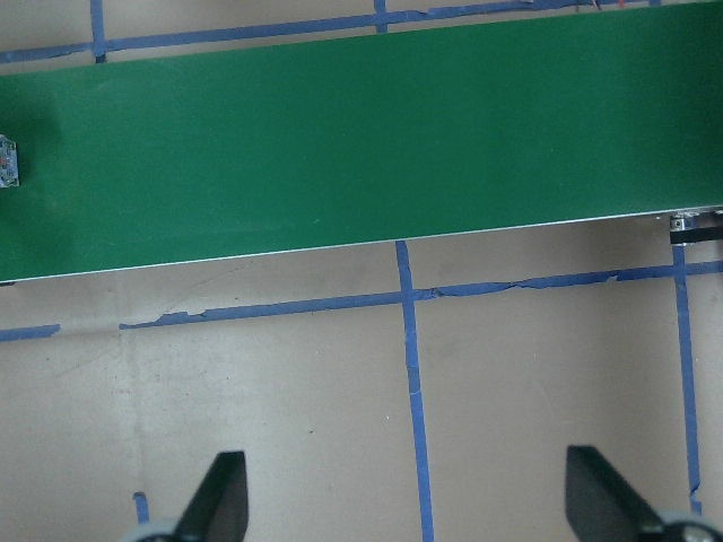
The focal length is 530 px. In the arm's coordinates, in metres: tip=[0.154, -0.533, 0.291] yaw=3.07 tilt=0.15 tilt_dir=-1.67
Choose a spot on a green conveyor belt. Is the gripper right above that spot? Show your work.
Green conveyor belt: pixel (480, 127)
Spot straight below the gripper: (378, 351)
Gap right in the image: about 0.076 m
Gap up in the image: about 0.170 m
Image right, in the arm's axes = (cos(yaw), sin(yaw)) = (cos(3.07), sin(3.07)) = (-0.997, 0.072)
Image up, in the arm's axes = (-sin(yaw), cos(yaw)) = (-0.072, -0.997)
Move = gap right * image right + gap up * image up = 0.076 * (-0.997, 0.072) + 0.170 * (-0.072, -0.997) = (-0.088, -0.164) m
New position = tip + move = (0.154, -0.533) + (-0.088, -0.164) = (0.066, -0.697) m
Length of the move = sqrt((-0.088)^2 + (-0.164)^2) = 0.186 m
Lined up (within 0.02 m)? 0.186 >= 0.02, so no
